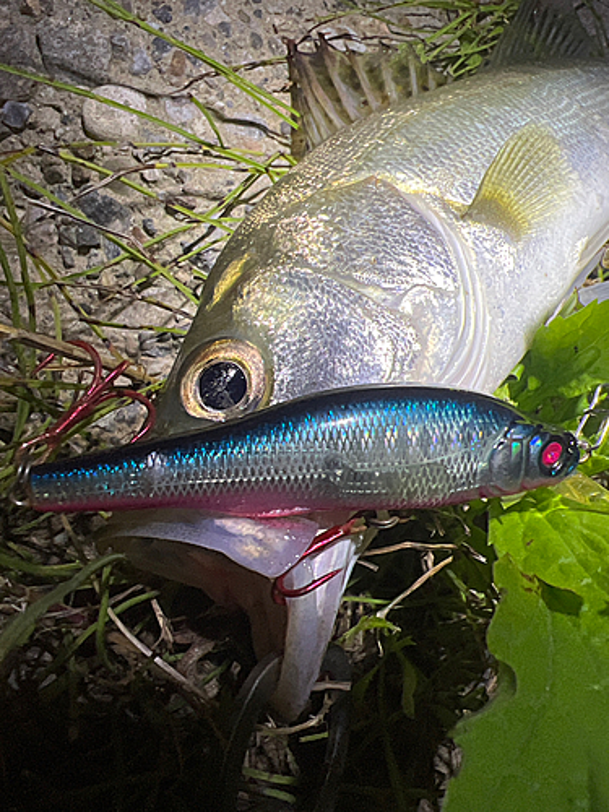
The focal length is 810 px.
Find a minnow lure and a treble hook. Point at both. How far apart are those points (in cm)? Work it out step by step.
Minnow lure: pixel (323, 460), depth ≈ 14.0 cm
Treble hook: pixel (80, 411), depth ≈ 14.7 cm
Difference across the image ≈ 4.5 cm
Depth difference = 14.7 − 14.0 = 0.7 cm
Distance = √(difference across the image² + depth difference²) = √(4.5² + 0.7²) = 4.6 cm
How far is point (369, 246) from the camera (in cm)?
17.1
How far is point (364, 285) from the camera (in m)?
0.17
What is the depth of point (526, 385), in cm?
19.0
